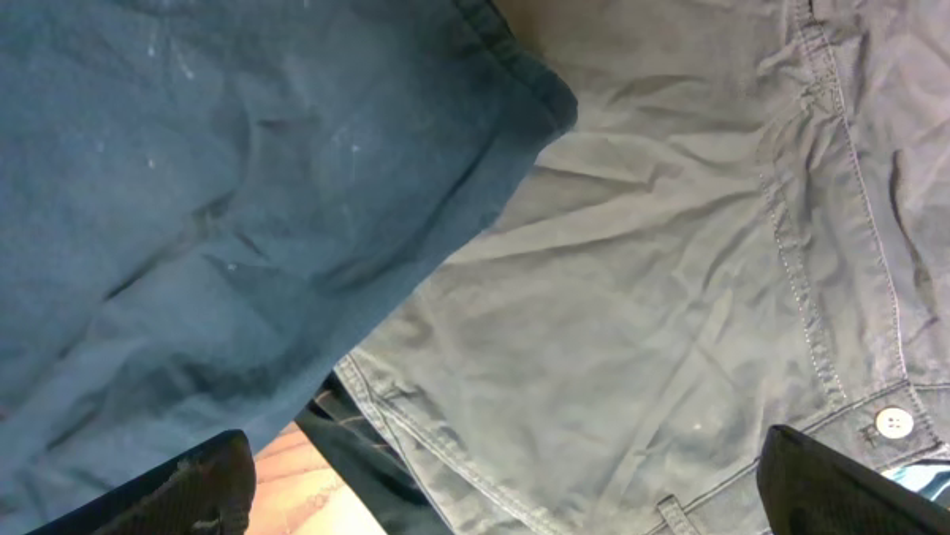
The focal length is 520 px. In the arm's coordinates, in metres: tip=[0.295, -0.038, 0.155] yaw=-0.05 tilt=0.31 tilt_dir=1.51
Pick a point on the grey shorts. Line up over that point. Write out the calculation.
Grey shorts: pixel (665, 318)
Spot straight below the gripper: (502, 312)
Gap right in the picture ≈ 0.082 m
Gap up in the picture ≈ -0.002 m
Picture right, in the arm's axes = (cos(yaw), sin(yaw)) = (cos(-0.05), sin(-0.05)) = (0.999, -0.050)
Picture up, in the arm's axes = (-sin(yaw), cos(yaw)) = (0.050, 0.999)
Move = gap right × picture right + gap up × picture up = 0.082 × (0.999, -0.050) + (-0.002) × (0.050, 0.999) = (0.082, -0.006) m
Target = tip + move = (0.295, -0.038) + (0.082, -0.006) = (0.377, -0.044) m
Distance to move = √(0.082² + (-0.006)²) = 0.082 m
Already lined up (within 0.02 m)? 0.082 ≥ 0.02, so no
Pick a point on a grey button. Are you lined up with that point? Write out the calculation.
Grey button: pixel (895, 423)
Spot straight below the gripper: (502, 312)
Gap right in the picture ≈ 0.201 m
Gap up in the picture ≈ -0.055 m
Picture right, in the arm's axes = (cos(yaw), sin(yaw)) = (cos(-0.05), sin(-0.05)) = (0.999, -0.050)
Picture up, in the arm's axes = (-sin(yaw), cos(yaw)) = (0.050, 0.999)
Move = gap right × picture right + gap up × picture up = 0.201 × (0.999, -0.050) + (-0.055) × (0.050, 0.999) = (0.198, -0.065) m
Target = tip + move = (0.295, -0.038) + (0.198, -0.065) = (0.493, -0.103) m
Distance to move = √(0.198² + (-0.065)²) = 0.208 m
Lined up (within 0.02 m)? 0.208 ≥ 0.02, so no
